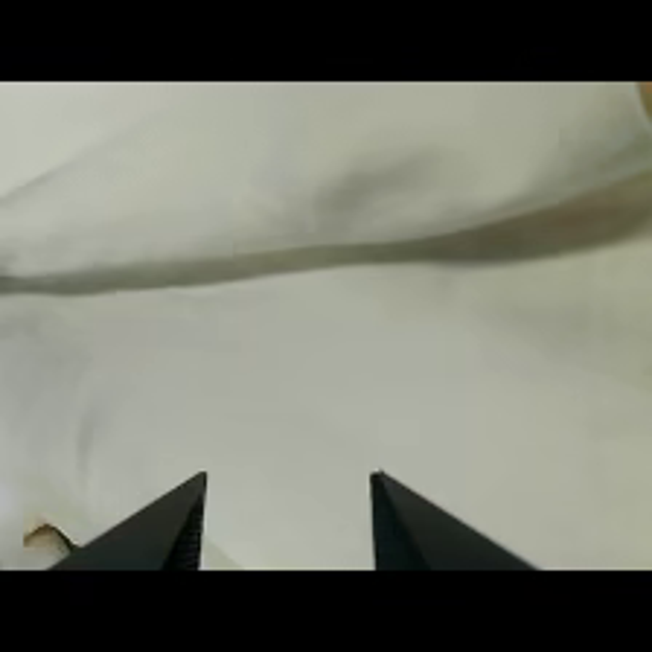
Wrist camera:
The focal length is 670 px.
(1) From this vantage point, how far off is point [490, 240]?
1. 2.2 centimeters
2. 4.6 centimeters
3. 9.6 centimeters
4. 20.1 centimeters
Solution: 4
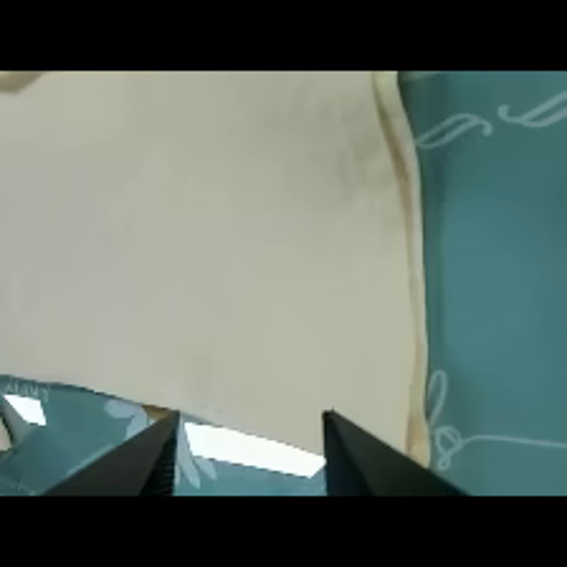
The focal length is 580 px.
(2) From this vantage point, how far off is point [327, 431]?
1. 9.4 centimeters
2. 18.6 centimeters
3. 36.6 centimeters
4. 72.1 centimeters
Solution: 2
